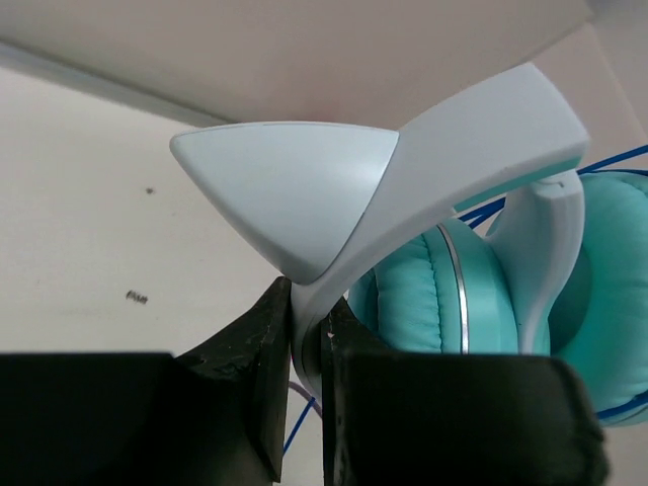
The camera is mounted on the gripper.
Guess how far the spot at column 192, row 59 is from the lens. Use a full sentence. The distance between the lens and the spot at column 192, row 59 is 61.8 cm.
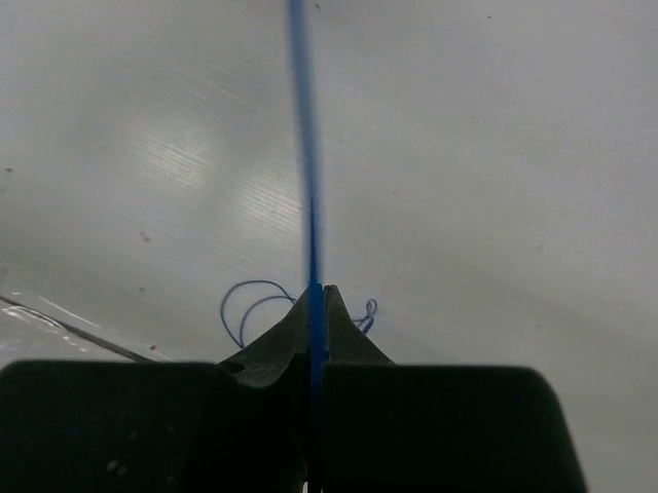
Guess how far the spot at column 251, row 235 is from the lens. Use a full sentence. The distance between the lens and the spot at column 251, row 235 is 31.0 cm.
